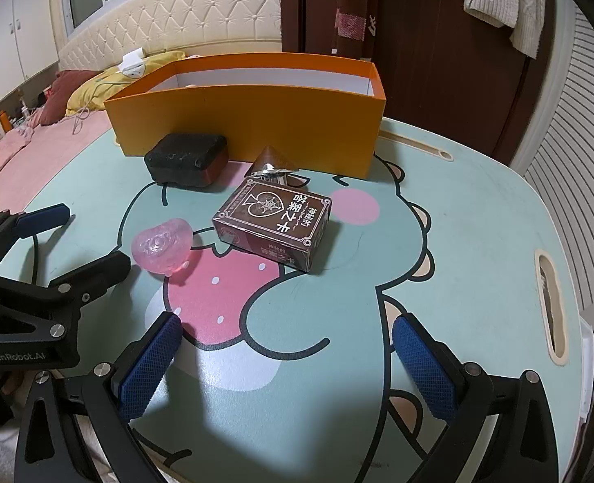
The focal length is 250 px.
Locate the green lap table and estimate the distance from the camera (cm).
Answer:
[471, 235], 15.1 cm

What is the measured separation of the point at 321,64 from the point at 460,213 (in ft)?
0.632

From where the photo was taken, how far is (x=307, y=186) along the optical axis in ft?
0.561

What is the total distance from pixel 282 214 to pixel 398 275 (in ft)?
0.232

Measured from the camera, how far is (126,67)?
56.8cm

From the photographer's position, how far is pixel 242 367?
9.8cm

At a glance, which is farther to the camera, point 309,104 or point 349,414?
point 309,104

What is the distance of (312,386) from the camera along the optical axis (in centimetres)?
9.4

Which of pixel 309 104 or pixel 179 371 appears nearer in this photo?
pixel 179 371

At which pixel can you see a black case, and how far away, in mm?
[187, 160], 148 mm

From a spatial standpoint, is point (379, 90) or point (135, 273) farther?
point (379, 90)

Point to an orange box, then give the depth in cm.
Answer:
(246, 121), 15.4 cm

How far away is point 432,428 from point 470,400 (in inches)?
1.97

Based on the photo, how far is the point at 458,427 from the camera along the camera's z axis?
42mm

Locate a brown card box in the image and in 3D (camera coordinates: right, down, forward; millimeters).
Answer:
(277, 221), at (-10, -10, 123)

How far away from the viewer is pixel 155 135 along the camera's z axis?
175 mm

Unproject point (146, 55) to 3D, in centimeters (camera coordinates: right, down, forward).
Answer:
(-65.7, -83.6, 73.6)

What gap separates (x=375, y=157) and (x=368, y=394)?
18.0 centimetres

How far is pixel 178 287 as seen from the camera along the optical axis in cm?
12.0

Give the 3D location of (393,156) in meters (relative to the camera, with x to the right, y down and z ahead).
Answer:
(0.087, -0.076, 0.205)

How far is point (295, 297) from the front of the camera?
121 millimetres

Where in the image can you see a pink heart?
[162,246]
